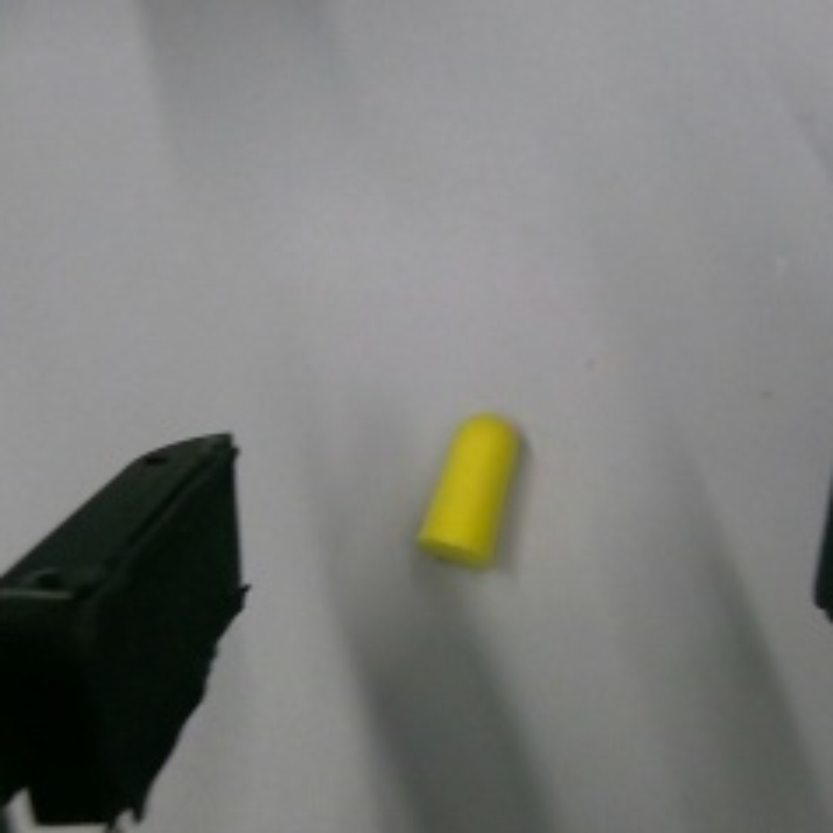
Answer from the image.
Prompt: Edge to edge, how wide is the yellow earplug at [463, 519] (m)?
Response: Approximately 0.011m.

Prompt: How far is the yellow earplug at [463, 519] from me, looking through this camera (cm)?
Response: About 12.0cm.

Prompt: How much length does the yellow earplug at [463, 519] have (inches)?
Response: Around 1.0in long.

